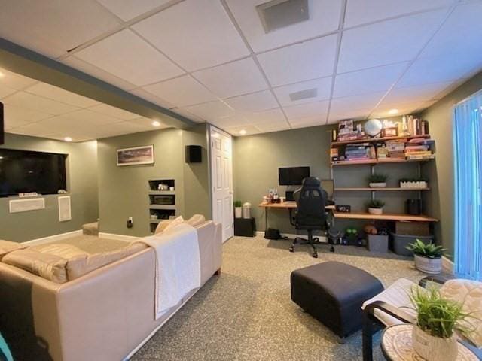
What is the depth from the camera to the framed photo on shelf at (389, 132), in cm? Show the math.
Edge pixels: (381, 132), (397, 131)
Actual size across the view ~ 27.9 cm
Size in the image = sqrt((397 - 381)**2 + (132 - 131)**2) = 16 px
Focal length ~ 200 px
Distance from the camera = focal length * actual size / size in the image = 200 * 27.9 / 16 = 348.8 cm
